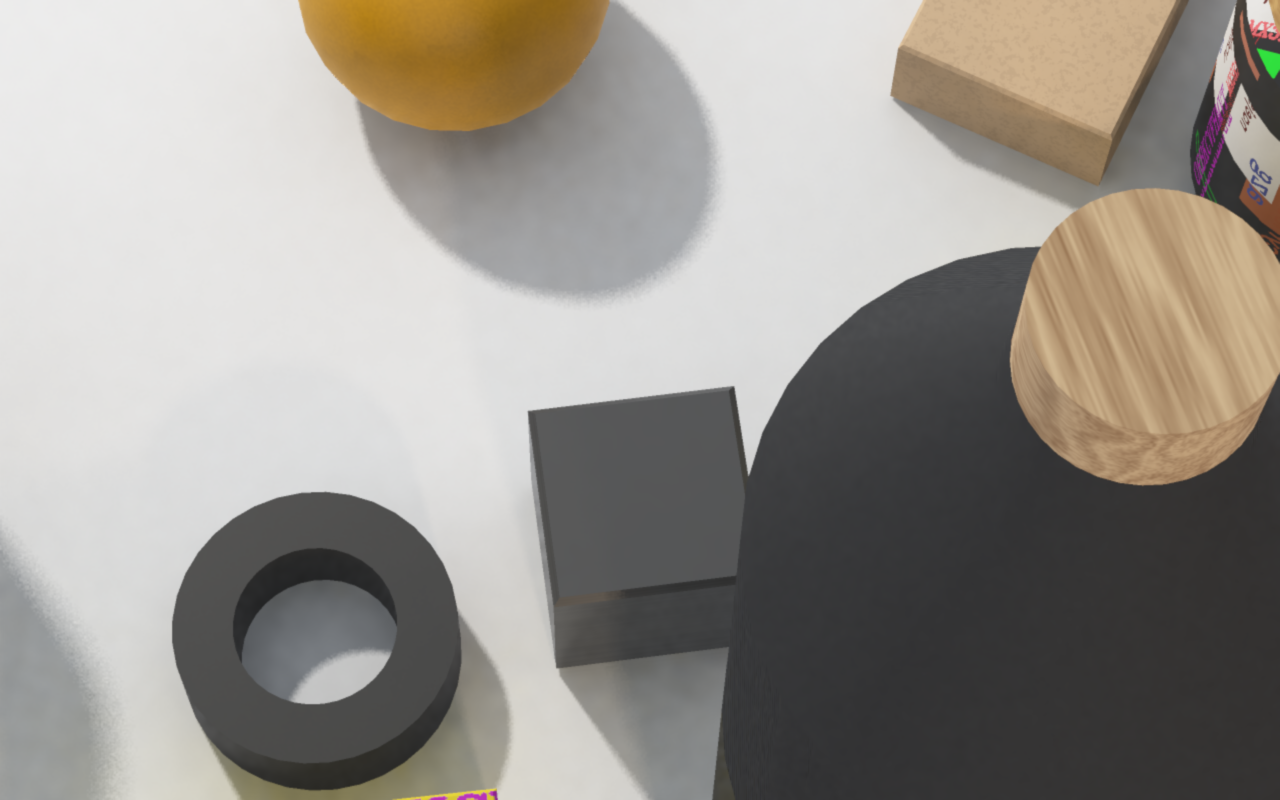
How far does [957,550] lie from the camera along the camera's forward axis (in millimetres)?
427

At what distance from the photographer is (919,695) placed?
0.441 metres

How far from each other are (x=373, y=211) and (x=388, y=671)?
0.358 feet

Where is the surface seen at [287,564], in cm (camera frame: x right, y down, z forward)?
(-7.0, 3.2, 69.7)

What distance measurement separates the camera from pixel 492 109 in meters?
0.717

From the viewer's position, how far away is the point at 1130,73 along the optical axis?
72.9 centimetres

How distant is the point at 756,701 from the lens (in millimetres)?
480

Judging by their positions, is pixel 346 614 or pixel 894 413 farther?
pixel 346 614

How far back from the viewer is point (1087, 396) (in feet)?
1.281

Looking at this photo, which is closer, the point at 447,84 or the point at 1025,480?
the point at 1025,480

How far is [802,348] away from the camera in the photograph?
0.730m

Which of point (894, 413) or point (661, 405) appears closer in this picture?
point (894, 413)

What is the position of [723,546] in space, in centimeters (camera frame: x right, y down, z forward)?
(1.6, 2.8, 67.1)

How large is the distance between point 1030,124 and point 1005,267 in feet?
0.923

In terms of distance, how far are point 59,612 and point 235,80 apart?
0.405 ft

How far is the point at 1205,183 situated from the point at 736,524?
0.434 ft

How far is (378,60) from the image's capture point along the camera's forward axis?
70.7cm
